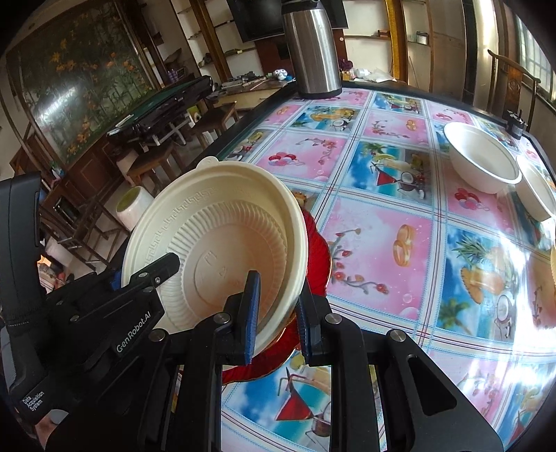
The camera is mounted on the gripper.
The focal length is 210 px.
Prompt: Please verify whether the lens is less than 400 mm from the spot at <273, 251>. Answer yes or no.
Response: yes

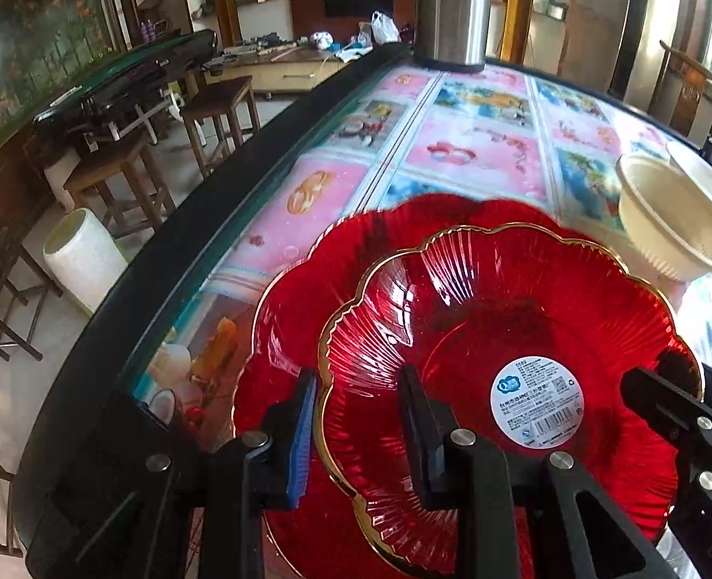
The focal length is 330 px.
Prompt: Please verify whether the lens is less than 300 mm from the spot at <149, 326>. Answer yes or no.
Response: yes

